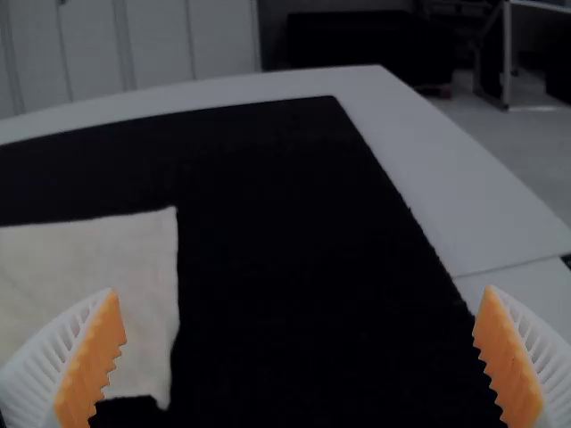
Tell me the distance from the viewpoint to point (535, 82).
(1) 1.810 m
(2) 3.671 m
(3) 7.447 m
2
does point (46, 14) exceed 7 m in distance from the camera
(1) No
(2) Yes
1
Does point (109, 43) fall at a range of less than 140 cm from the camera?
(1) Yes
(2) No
2
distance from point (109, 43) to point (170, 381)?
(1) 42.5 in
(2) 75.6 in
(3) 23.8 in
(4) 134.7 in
4
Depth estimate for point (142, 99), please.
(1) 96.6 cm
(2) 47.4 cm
1
